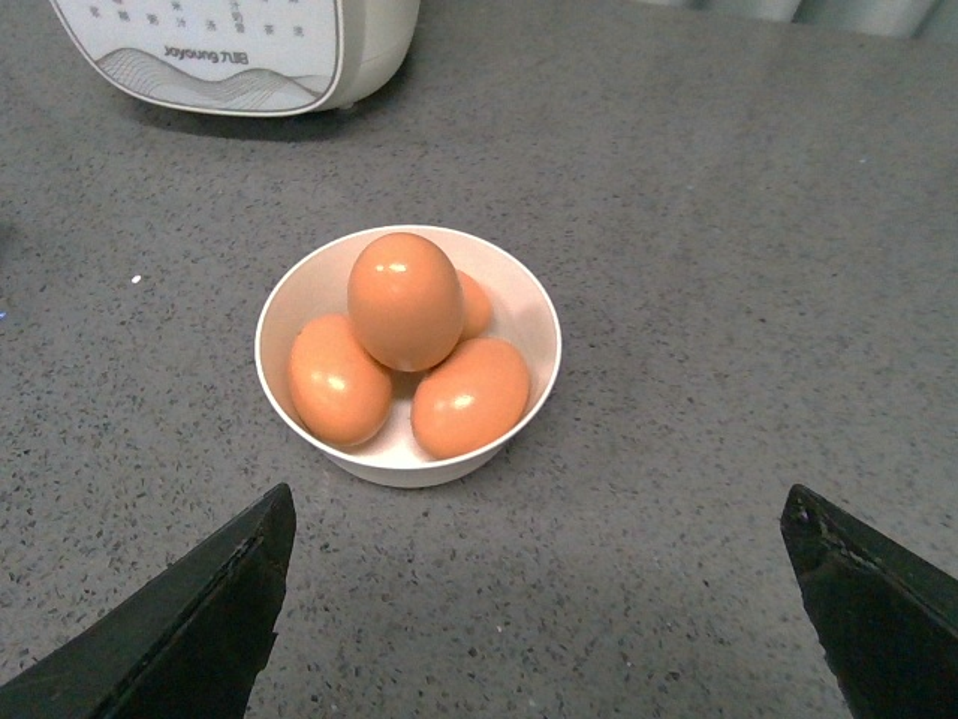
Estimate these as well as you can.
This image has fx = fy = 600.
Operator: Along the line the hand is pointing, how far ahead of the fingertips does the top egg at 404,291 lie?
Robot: The along-axis distance from the fingertips to the top egg at 404,291 works out to 11.4 cm.
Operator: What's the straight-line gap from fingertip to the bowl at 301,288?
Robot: The bowl at 301,288 lies roughly 17.9 cm from the fingertips.
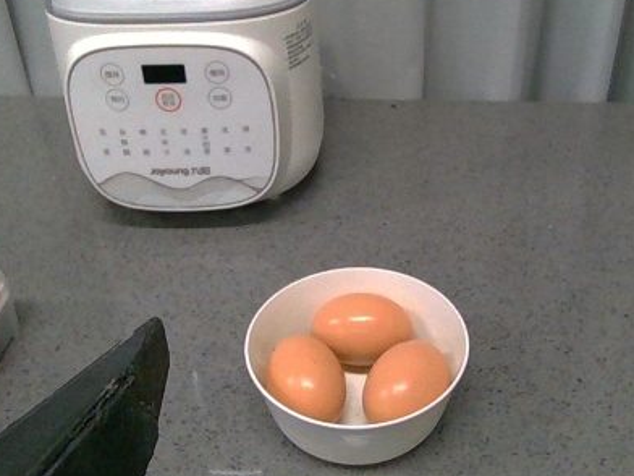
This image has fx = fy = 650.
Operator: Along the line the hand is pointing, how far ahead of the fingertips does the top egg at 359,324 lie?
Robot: The along-axis distance from the fingertips to the top egg at 359,324 works out to 20.2 cm.
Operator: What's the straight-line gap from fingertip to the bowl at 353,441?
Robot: The bowl at 353,441 lies roughly 22.8 cm from the fingertips.
